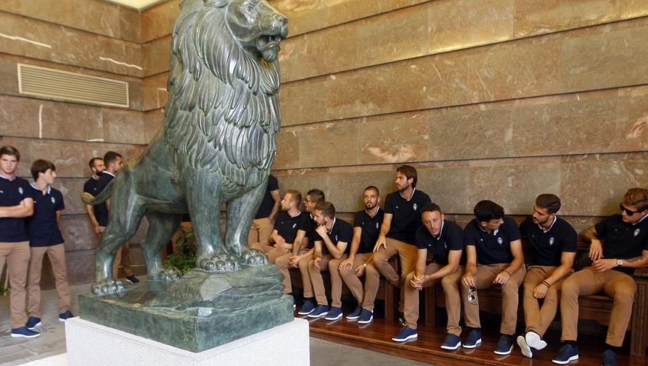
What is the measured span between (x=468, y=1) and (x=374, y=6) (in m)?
1.08

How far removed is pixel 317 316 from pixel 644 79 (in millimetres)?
3570

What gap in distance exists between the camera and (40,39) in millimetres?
6167

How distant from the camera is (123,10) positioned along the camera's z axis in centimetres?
715

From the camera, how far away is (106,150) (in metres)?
6.92

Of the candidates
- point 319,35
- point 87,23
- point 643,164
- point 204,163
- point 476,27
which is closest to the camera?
point 204,163

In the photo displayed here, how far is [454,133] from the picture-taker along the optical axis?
444cm

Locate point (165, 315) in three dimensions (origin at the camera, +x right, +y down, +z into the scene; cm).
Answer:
(-62, 52, 175)

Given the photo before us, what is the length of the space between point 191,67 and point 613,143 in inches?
138

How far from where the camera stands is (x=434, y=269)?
12.9ft

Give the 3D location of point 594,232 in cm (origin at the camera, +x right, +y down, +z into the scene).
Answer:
(223, 41, 355)

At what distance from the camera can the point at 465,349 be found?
132 inches

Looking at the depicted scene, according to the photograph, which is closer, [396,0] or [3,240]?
[3,240]

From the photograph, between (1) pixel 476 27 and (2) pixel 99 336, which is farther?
(1) pixel 476 27

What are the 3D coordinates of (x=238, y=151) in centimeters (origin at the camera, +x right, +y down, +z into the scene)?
(-36, -13, 187)

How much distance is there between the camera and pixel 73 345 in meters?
2.11

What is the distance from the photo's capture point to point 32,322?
4.22 meters

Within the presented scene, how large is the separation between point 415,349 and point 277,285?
1956 mm

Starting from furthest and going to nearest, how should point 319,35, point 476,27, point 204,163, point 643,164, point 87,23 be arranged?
point 87,23, point 319,35, point 476,27, point 643,164, point 204,163

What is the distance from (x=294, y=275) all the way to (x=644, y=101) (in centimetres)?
368

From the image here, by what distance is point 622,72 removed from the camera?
3597 mm

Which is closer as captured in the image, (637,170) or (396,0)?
(637,170)

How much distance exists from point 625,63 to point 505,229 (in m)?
1.70
